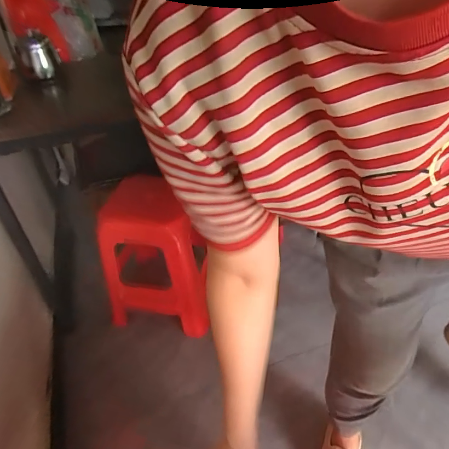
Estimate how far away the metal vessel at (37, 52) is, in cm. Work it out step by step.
Edge pixels: (28, 30), (48, 80)
Actual size ≈ 15.9 cm
Size in pixels = √((48 - 28)² + (80 - 30)²) = 54 px
Focal length ≈ 370 px
Depth = focal length · actual size / size in pixels = 370 · 15.9 / 54 = 108.9 cm
